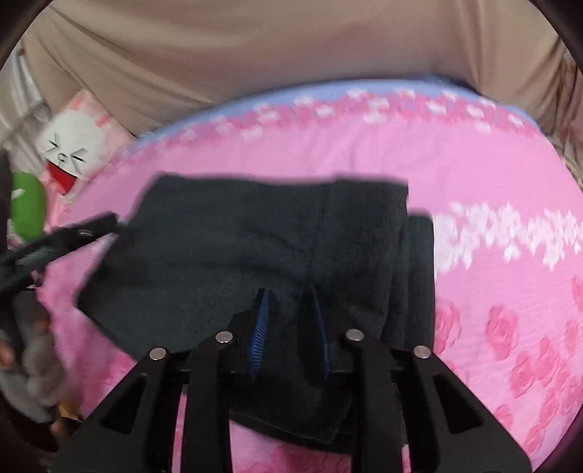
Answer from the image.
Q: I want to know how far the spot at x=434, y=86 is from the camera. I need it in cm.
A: Close to 31.0 cm.
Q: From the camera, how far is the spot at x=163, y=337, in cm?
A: I'd say 12.6 cm.
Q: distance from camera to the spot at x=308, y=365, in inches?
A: Around 3.8 in.
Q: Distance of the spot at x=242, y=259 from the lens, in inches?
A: Somewhere near 5.6 in.
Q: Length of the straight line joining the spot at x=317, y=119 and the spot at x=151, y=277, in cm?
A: Straight line: 30.3 cm.
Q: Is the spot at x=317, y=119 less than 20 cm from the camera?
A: no
